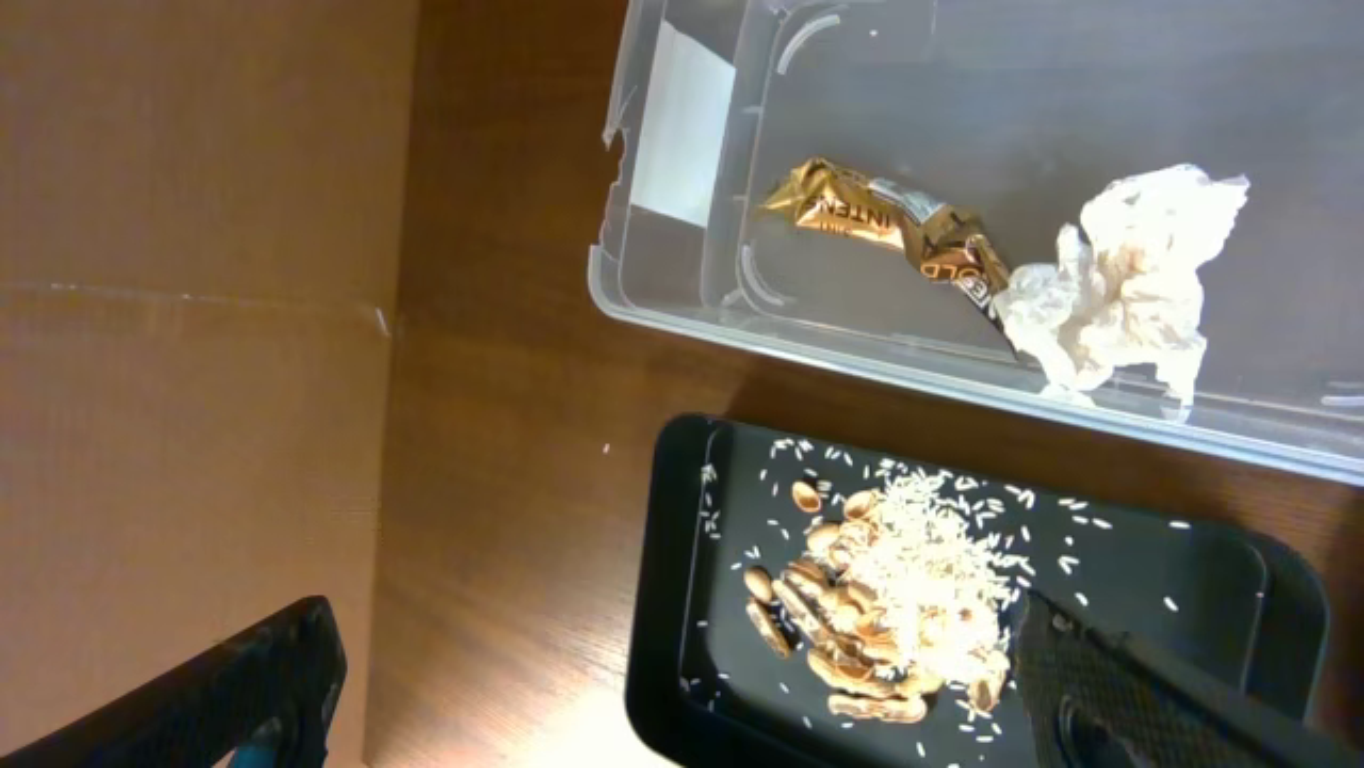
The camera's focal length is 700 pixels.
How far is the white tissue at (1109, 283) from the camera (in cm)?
25.5
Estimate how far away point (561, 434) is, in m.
0.46
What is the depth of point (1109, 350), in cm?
24.7
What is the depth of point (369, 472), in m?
0.56
